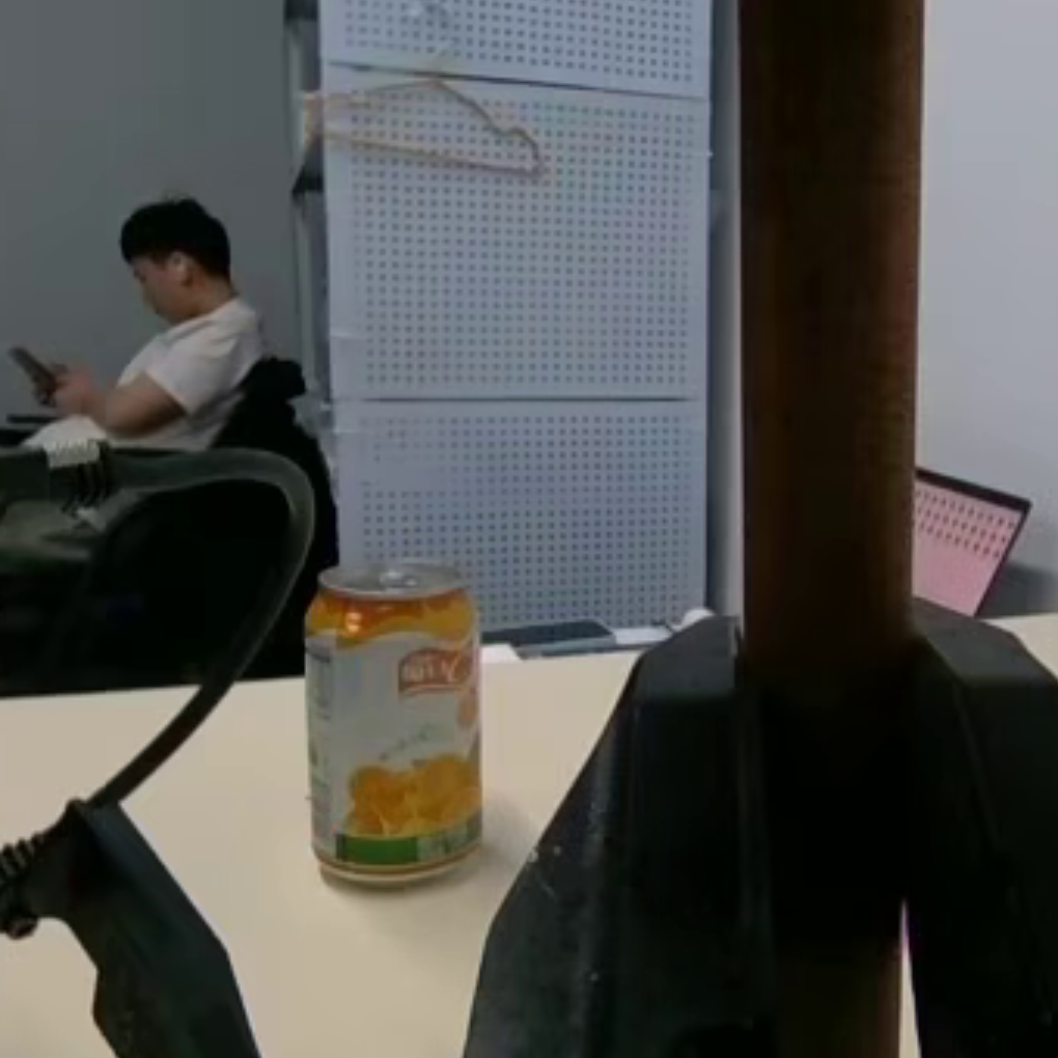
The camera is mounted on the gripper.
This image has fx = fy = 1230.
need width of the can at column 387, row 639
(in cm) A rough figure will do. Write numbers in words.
six centimetres
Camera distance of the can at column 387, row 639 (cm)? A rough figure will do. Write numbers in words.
forty-three centimetres
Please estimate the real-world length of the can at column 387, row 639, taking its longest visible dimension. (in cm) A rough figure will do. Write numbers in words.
twelve centimetres
